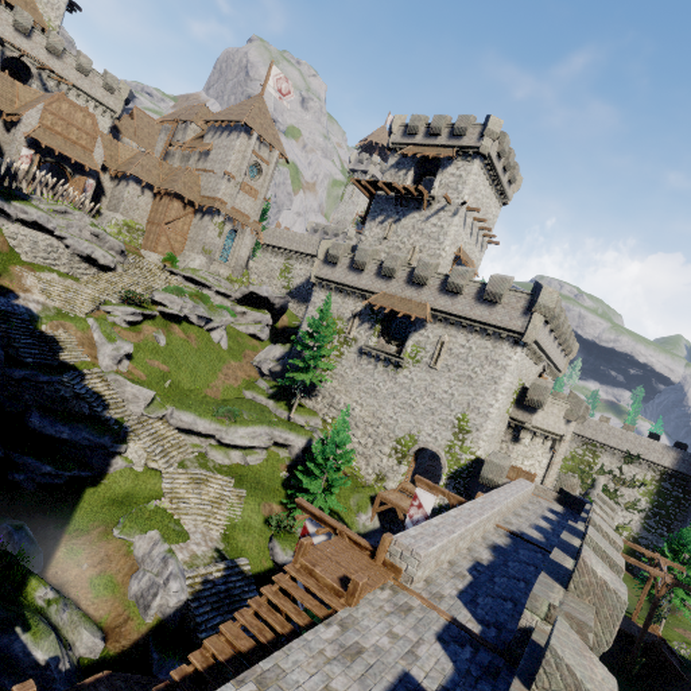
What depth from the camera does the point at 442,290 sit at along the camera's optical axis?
3375 cm

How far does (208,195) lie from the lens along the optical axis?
4661 centimetres

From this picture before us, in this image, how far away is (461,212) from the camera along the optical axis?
40.8 metres

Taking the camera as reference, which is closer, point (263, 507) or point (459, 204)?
point (263, 507)

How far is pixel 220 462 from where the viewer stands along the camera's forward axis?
96.1 feet

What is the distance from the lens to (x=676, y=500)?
51.0 meters

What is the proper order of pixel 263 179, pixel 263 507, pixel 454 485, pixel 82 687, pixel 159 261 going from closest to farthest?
pixel 82 687
pixel 263 507
pixel 454 485
pixel 159 261
pixel 263 179

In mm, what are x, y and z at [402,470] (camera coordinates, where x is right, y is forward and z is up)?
(4390, 32932, -9759)

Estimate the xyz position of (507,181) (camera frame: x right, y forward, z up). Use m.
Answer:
(16.99, 46.13, 17.17)

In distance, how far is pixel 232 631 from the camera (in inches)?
351

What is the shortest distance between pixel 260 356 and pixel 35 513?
77.3ft

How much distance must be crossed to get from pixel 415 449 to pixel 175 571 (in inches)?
754

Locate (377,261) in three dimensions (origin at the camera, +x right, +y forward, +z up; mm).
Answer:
(2775, 37346, 7086)

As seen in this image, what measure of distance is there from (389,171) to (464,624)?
42992 mm

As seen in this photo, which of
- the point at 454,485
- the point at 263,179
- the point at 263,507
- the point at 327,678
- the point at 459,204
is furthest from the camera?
the point at 263,179

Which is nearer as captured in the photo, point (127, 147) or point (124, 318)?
point (124, 318)

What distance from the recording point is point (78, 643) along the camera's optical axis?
1613cm

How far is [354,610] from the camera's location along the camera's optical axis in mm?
9480

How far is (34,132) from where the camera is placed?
3655cm

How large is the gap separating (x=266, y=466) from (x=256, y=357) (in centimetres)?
1488

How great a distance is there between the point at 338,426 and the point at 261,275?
1601 inches

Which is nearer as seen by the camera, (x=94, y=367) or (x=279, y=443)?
(x=94, y=367)

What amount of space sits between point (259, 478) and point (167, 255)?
2654 cm
